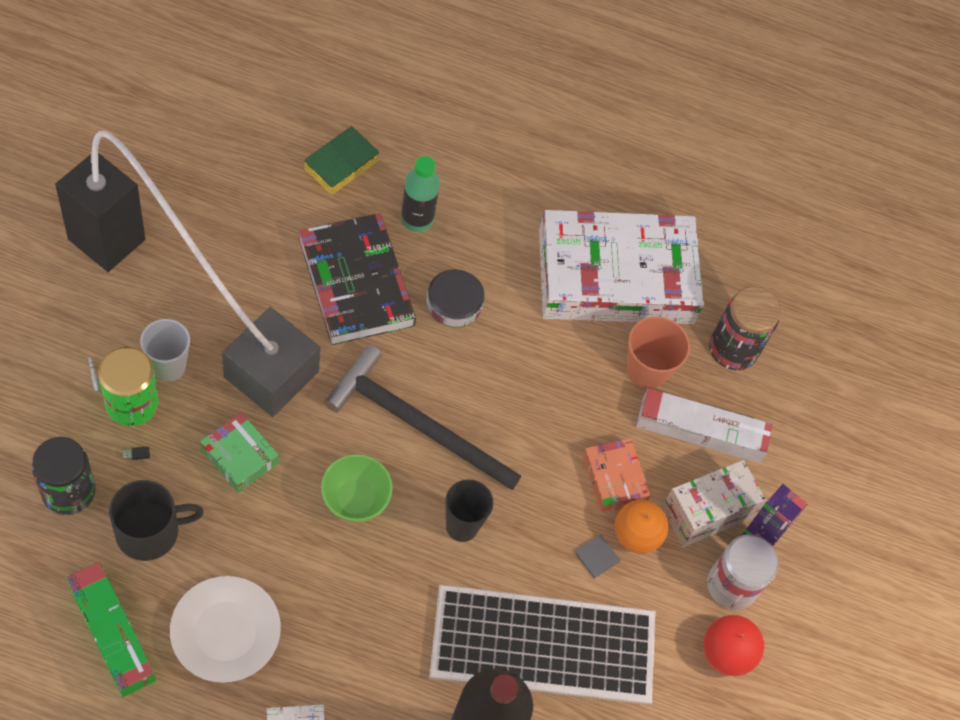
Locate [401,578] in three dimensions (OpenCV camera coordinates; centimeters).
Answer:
(-10.8, 30.1, 217.6)

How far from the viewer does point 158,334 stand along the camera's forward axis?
2240 mm

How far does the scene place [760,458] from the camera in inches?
90.69

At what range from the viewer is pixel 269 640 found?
2103 mm

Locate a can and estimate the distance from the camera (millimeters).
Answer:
(742, 572), 2119 millimeters

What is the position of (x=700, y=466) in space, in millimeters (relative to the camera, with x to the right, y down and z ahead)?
(321, 155, 2304)

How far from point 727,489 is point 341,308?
2.025 feet

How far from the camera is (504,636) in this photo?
2.139 meters

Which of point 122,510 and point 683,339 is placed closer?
point 122,510

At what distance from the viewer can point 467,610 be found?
7.048ft

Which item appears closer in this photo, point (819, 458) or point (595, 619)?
point (595, 619)

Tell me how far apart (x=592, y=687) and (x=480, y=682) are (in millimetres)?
309

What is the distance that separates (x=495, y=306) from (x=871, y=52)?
838 mm

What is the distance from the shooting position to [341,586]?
216.1 cm

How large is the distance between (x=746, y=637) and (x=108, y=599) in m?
0.847

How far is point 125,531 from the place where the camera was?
2.157 meters

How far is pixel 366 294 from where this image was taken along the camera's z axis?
2.338 metres

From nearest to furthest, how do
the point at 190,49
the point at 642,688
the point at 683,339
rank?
the point at 642,688, the point at 683,339, the point at 190,49

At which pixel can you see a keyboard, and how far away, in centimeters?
(545, 643), 214.0 centimeters
